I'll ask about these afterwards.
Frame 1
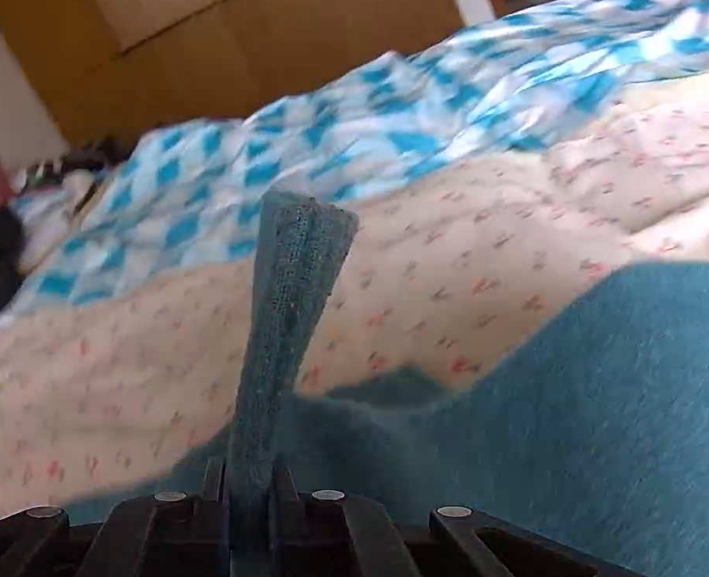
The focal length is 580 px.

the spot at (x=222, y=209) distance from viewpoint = 73 centimeters
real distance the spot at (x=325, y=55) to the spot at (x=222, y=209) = 157 centimeters
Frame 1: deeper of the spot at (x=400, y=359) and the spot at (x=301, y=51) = the spot at (x=301, y=51)
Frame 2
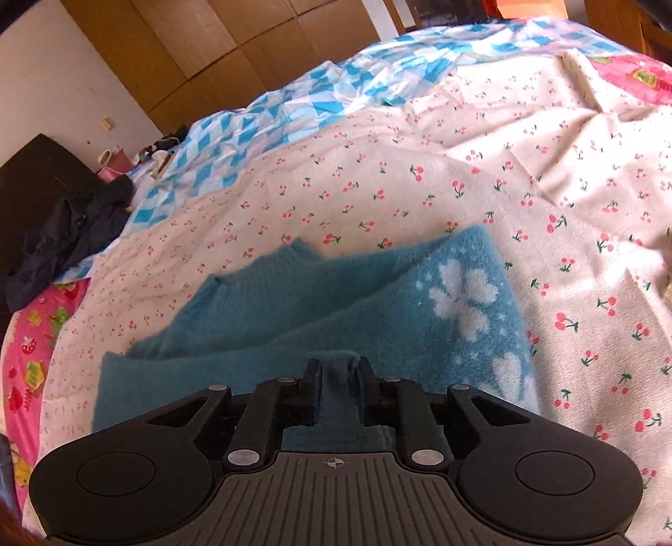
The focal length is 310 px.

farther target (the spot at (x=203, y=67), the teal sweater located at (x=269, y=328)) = the spot at (x=203, y=67)
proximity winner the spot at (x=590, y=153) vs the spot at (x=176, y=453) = the spot at (x=176, y=453)
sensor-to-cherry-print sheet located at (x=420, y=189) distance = 28 centimeters
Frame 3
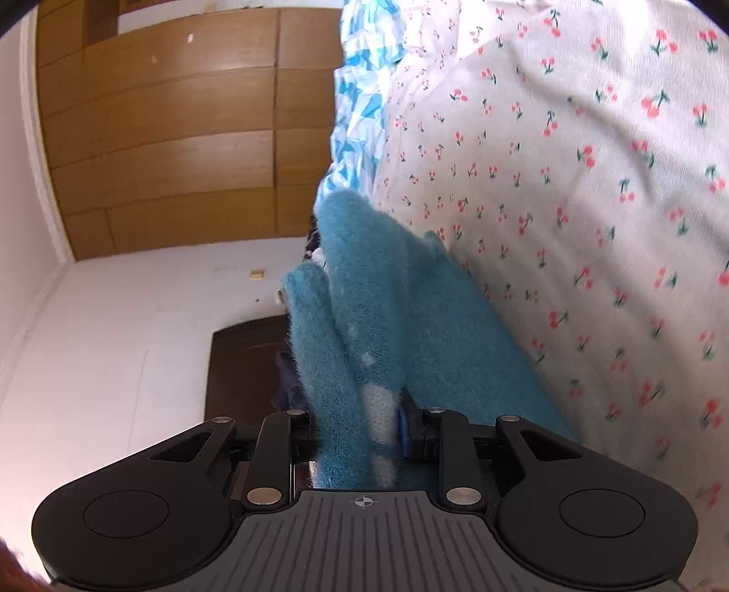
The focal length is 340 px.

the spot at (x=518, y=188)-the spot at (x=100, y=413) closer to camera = the spot at (x=518, y=188)
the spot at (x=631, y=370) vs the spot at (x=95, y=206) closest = the spot at (x=631, y=370)
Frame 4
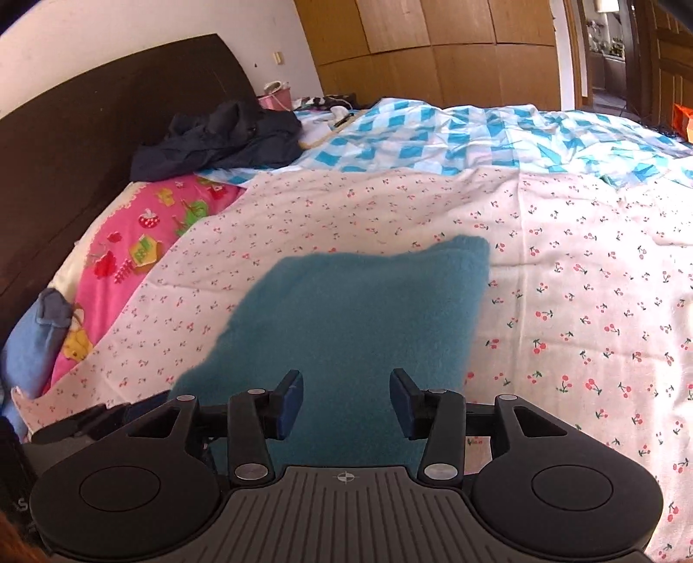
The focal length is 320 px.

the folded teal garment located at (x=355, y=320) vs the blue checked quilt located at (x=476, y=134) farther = the blue checked quilt
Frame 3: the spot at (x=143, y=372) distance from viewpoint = 147 centimeters
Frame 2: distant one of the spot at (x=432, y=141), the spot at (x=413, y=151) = the spot at (x=432, y=141)
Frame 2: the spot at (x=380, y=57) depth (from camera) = 65 centimeters
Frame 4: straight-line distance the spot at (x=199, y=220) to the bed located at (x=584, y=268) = 67 centimeters
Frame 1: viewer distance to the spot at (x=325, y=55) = 209 centimeters
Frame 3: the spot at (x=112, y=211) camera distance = 191 centimeters
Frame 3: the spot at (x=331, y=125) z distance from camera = 194 centimeters
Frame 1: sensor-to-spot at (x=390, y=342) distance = 39 centimeters
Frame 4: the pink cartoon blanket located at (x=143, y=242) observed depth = 52 centimeters
